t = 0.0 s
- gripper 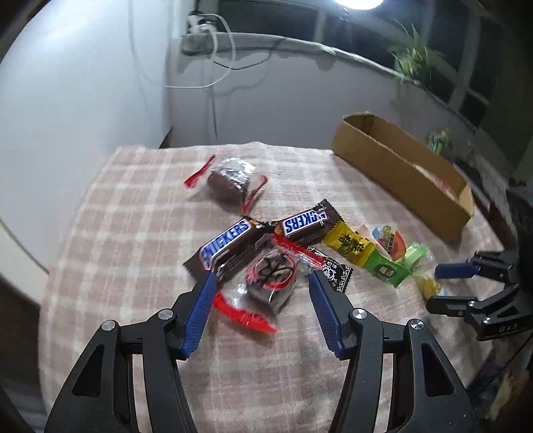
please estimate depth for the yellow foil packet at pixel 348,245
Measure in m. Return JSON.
{"result_m": 0.180}

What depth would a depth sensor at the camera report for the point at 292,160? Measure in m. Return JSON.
{"result_m": 0.281}

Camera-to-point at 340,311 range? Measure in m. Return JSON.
{"result_m": 0.075}

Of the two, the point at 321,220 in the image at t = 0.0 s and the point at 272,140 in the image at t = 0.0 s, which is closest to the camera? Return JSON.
{"result": "point at 321,220 in the image at t = 0.0 s"}

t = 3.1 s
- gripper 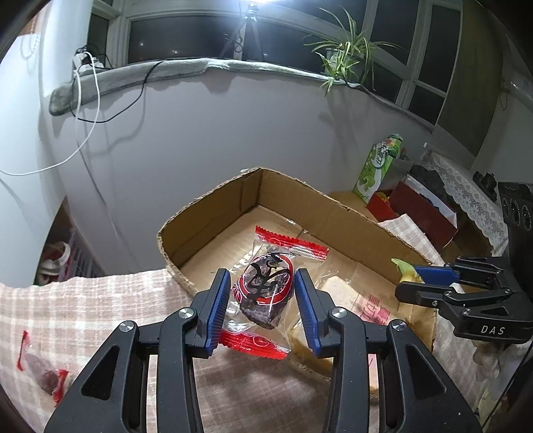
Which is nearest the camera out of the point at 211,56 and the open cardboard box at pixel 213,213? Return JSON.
{"result": "open cardboard box at pixel 213,213"}

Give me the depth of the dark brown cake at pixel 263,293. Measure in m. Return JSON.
{"result_m": 0.099}

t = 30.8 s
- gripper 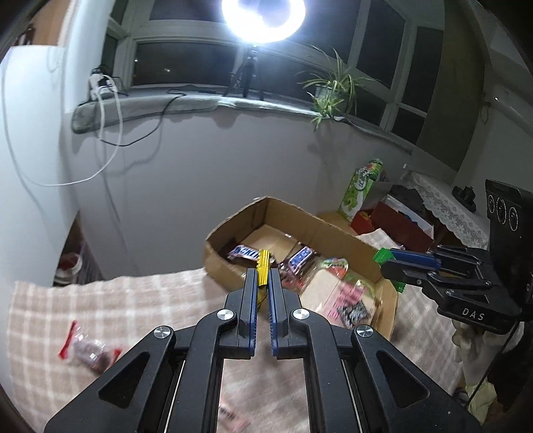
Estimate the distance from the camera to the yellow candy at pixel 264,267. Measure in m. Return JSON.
{"result_m": 0.119}

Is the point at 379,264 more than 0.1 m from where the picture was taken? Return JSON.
{"result": true}

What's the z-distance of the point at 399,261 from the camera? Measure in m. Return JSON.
{"result_m": 0.145}

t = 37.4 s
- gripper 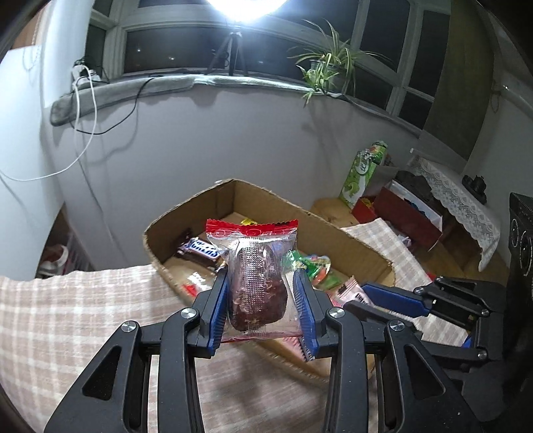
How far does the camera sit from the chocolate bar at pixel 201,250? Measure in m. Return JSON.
{"result_m": 0.229}

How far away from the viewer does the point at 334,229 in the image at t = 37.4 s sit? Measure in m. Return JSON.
{"result_m": 0.247}

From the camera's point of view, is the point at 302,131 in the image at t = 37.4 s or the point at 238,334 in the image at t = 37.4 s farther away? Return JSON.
{"result": "point at 302,131 in the image at t = 37.4 s"}

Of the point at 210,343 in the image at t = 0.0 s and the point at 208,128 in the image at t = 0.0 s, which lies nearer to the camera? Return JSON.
{"result": "point at 210,343 in the image at t = 0.0 s"}

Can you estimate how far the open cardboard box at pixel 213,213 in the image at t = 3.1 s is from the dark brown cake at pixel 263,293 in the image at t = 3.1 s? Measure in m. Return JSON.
{"result_m": 0.138}

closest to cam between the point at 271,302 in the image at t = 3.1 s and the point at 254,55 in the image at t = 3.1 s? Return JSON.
{"result": "point at 271,302 in the image at t = 3.1 s"}

